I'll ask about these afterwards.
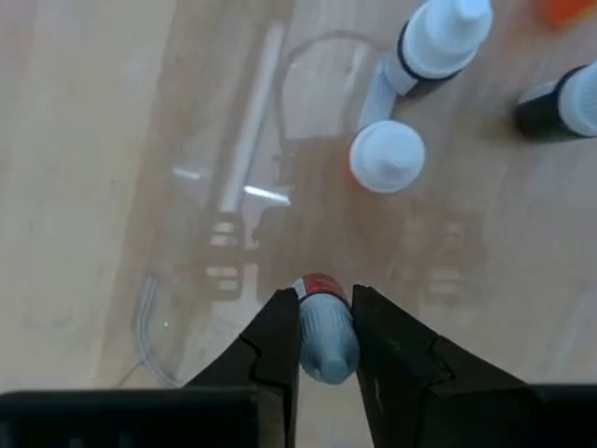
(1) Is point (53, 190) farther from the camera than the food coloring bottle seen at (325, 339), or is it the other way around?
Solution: point (53, 190)
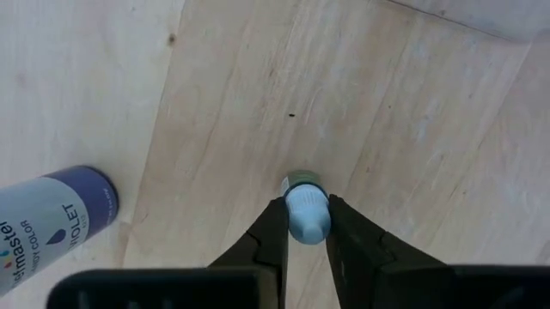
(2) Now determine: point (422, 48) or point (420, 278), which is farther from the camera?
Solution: point (422, 48)
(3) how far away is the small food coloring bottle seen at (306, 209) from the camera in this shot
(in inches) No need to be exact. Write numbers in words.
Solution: four inches
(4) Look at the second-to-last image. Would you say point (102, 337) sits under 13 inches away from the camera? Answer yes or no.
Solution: yes
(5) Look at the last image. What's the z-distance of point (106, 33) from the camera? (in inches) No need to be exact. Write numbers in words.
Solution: five inches
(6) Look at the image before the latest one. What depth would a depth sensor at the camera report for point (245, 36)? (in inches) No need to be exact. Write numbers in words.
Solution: five inches
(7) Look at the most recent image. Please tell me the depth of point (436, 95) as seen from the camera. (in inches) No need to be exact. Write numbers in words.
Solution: five inches
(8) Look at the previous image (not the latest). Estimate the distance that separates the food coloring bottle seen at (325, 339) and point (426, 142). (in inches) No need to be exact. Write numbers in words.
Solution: three inches
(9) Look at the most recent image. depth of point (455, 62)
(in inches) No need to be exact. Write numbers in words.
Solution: four inches
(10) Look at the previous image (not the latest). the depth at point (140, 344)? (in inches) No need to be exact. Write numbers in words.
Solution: five inches
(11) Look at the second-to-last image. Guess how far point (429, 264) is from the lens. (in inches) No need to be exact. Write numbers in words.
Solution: five inches
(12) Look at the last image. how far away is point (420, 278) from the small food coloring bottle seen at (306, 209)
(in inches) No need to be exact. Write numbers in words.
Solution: two inches
